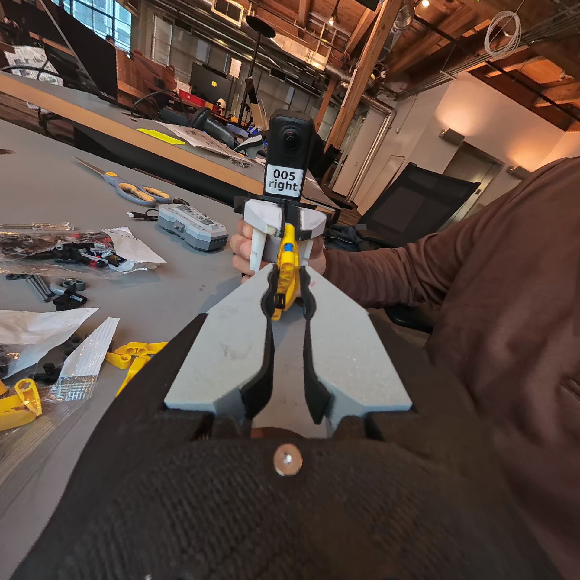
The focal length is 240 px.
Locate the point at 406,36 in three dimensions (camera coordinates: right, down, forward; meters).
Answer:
(2.089, -4.543, 4.354)

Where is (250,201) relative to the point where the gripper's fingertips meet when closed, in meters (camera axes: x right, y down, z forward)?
(-0.030, -0.053, 0.034)

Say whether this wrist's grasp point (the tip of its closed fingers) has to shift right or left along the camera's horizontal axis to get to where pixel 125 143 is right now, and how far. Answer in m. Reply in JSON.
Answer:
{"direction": "left", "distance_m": 0.368}

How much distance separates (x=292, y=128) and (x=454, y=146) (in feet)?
20.757

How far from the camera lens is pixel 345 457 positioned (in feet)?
0.165

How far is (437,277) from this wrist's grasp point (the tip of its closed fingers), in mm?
315

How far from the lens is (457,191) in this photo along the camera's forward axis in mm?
1004

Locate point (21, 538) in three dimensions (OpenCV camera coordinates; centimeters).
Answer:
(-11.4, 10.5, 10.3)

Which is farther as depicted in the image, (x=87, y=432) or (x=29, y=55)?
(x=29, y=55)

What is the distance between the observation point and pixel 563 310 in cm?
21.3

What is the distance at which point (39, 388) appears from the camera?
0.476ft

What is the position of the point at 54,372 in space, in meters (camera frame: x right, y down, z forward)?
(-0.148, 0.052, 0.152)

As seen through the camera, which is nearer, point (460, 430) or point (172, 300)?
point (460, 430)

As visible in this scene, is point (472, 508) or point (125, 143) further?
point (125, 143)

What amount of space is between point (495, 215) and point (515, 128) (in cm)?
626.7

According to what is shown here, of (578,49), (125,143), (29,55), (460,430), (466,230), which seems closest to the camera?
(460,430)

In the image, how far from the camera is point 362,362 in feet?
0.248

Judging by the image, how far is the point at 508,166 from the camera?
4615 mm

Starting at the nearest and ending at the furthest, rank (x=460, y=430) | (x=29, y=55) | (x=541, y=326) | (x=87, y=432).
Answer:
(x=460, y=430), (x=87, y=432), (x=541, y=326), (x=29, y=55)

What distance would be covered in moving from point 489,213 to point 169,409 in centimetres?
41.9

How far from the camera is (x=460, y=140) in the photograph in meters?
4.766

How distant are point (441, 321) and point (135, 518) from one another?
369 millimetres

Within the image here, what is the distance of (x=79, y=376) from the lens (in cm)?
15.3

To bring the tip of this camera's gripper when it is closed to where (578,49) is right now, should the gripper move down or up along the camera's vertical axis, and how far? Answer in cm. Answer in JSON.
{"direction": "up", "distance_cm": 288.8}

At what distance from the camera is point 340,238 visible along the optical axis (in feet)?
3.546

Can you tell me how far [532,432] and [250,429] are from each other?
0.234 metres

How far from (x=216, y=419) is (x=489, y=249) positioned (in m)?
0.363
